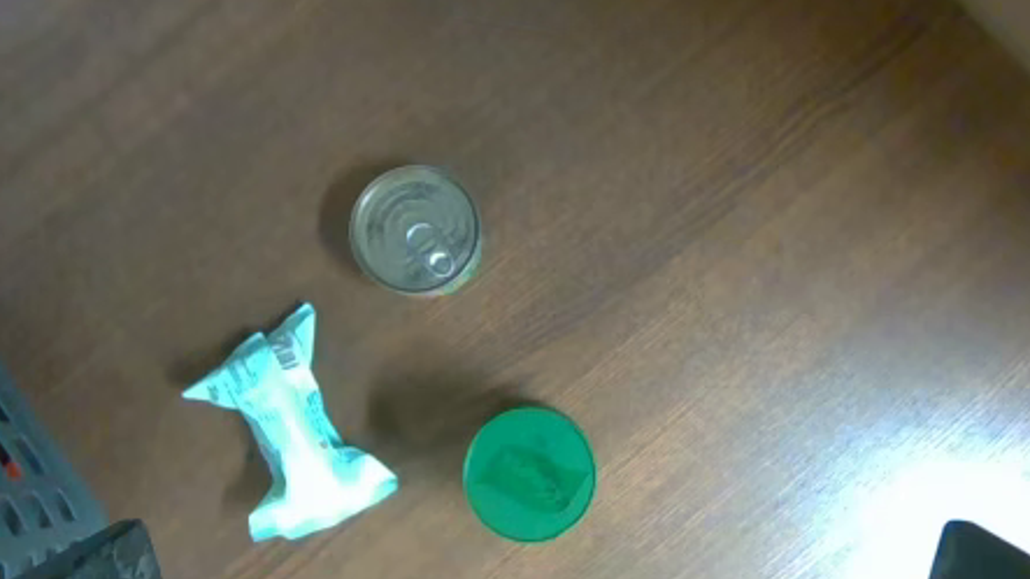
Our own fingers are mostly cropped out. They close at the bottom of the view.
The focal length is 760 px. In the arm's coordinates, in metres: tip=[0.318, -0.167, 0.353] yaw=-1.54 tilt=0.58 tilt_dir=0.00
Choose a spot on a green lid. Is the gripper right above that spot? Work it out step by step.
Green lid: pixel (533, 468)
Where the gripper would land: (542, 442)
Gap right in the image ≈ -0.004 m
Gap up in the image ≈ -0.012 m
Image right, in the arm's axes = (cos(yaw), sin(yaw)) = (cos(-1.54), sin(-1.54)) = (0.031, -1.000)
Image up, in the arm's axes = (-sin(yaw), cos(yaw)) = (1.000, 0.031)
Move = gap right * image right + gap up * image up = -0.004 * (0.031, -1.000) + (-0.012) * (1.000, 0.031) = (-0.012, 0.004) m
New position = tip + move = (0.318, -0.167) + (-0.012, 0.004) = (0.306, -0.163) m
Distance to move = sqrt((-0.012)^2 + 0.004^2) = 0.013 m
Lined up (within 0.02 m)? 0.013 < 0.02, so yes
